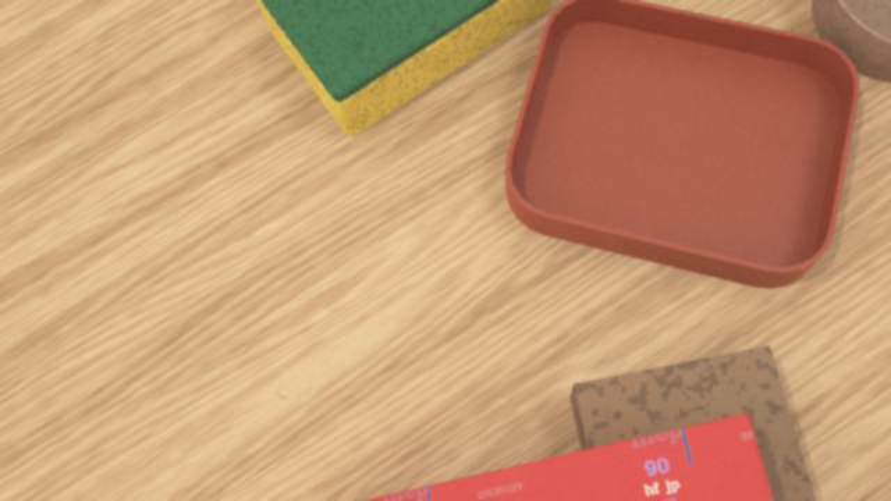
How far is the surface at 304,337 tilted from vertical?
90 deg
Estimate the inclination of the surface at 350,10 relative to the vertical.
90 deg
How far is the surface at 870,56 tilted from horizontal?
87 deg
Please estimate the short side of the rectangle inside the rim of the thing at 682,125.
8.9 centimetres
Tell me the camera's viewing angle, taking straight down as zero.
19 deg
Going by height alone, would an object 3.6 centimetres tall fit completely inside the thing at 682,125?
no
